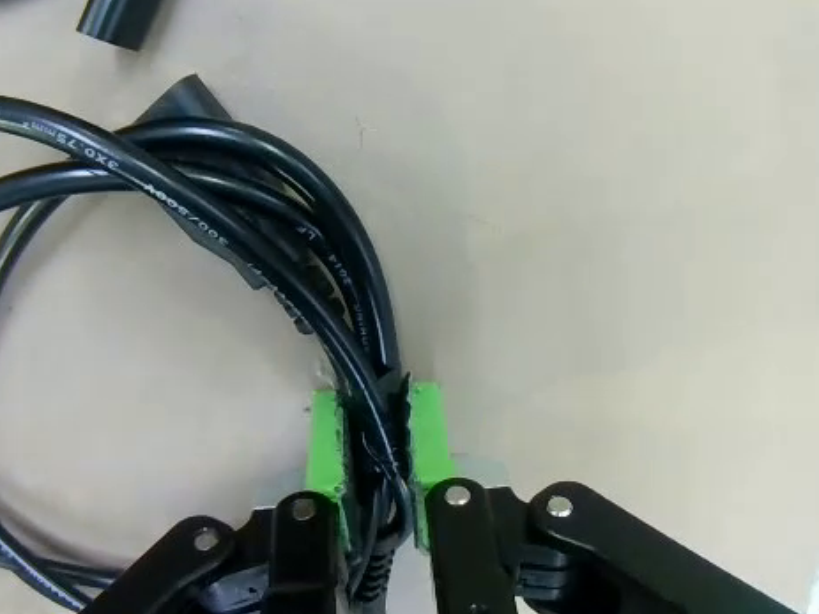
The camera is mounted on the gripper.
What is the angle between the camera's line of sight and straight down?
22°

